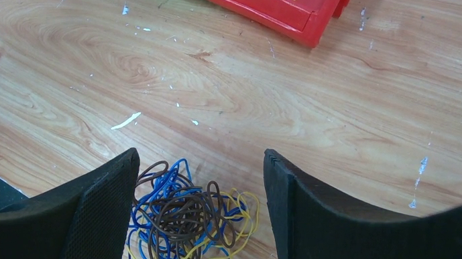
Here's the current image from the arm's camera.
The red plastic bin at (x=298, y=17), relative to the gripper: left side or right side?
right
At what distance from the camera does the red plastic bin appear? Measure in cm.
24.2
